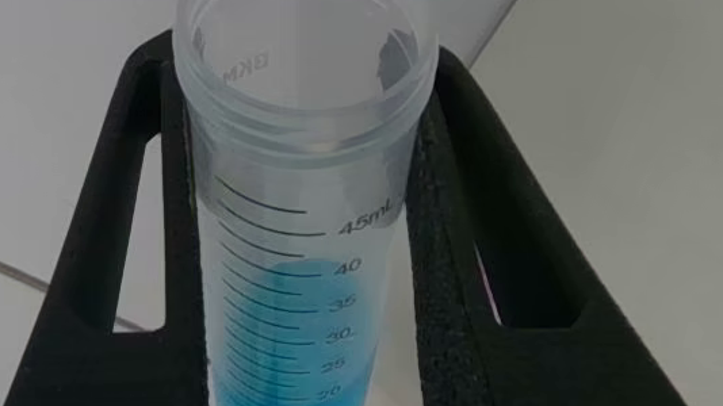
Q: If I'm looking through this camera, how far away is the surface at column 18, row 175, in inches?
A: 14.3in.
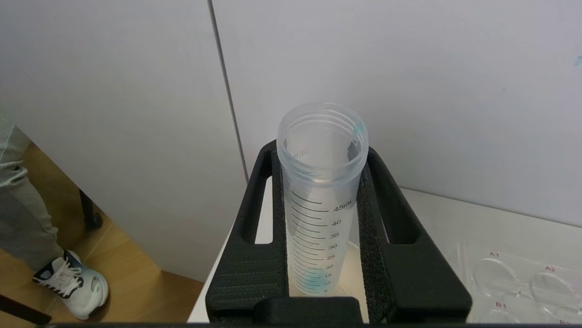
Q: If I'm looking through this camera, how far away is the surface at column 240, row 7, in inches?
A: 9.5in.
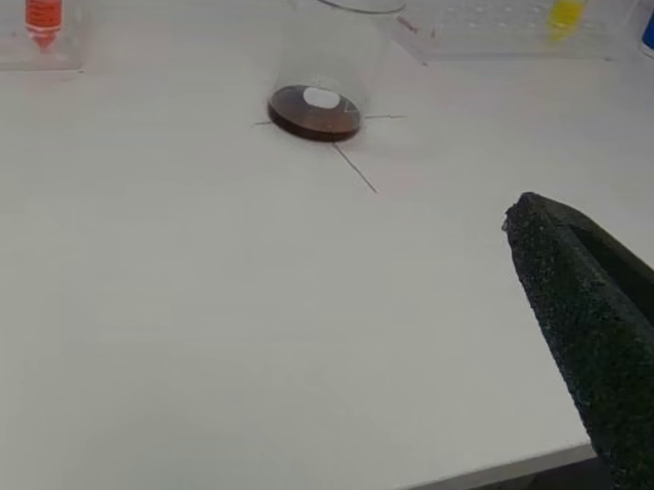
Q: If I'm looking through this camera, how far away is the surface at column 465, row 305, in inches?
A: 18.1in.
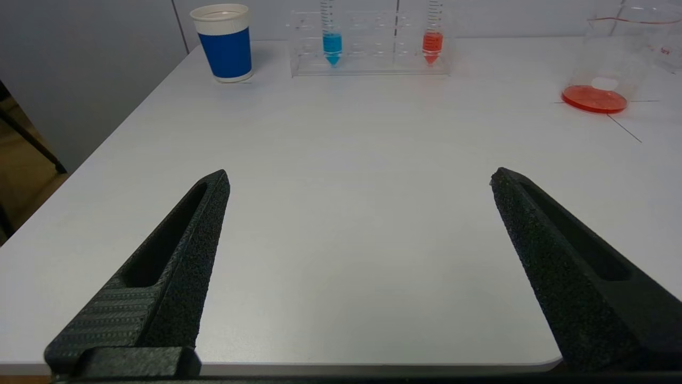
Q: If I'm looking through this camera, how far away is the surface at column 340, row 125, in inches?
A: 16.2in.
